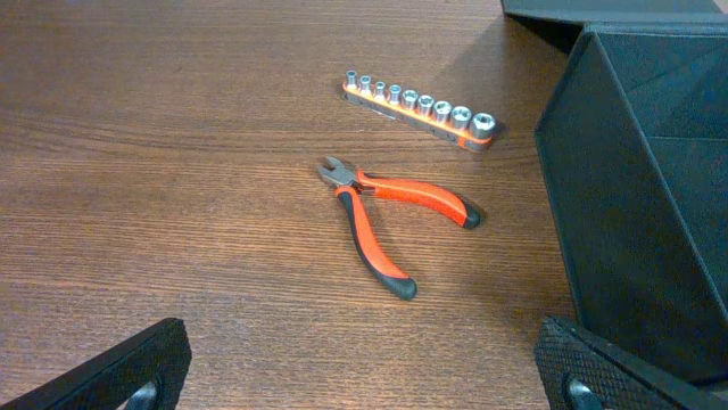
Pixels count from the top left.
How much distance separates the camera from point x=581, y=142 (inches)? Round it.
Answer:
9 inches
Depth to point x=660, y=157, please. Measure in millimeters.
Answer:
251 millimeters
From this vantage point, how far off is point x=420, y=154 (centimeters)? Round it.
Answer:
26 centimeters
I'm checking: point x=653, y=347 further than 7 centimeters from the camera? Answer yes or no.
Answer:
yes
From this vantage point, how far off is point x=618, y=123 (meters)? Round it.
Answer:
0.19 meters
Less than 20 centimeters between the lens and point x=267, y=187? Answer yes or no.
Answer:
no
